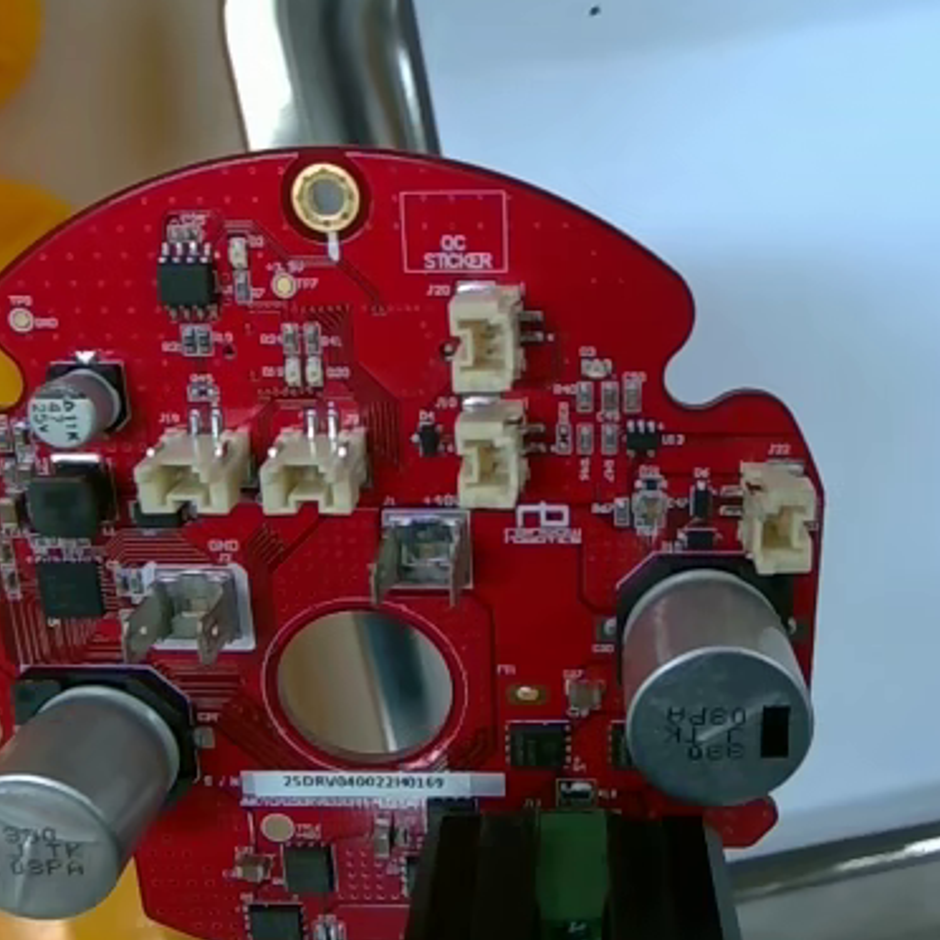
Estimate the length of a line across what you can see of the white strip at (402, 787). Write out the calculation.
Actual size ≈ 2.9 cm
Endpoints: (241, 787), (504, 787)
Apparent size = 504 - 241 = 263 px
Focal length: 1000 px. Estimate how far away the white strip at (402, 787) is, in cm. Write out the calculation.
Distance from the camera = focal length · actual size / apparent size = 1000 · 2.9 / 263 = 11.0 cm
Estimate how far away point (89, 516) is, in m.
0.098
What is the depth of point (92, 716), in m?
0.099
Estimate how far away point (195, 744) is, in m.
0.107
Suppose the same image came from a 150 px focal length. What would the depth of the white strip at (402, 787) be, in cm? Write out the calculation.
Distance from the camera = focal length · actual size / apparent size = 150 · 2.9 / 263 = 1.7 cm
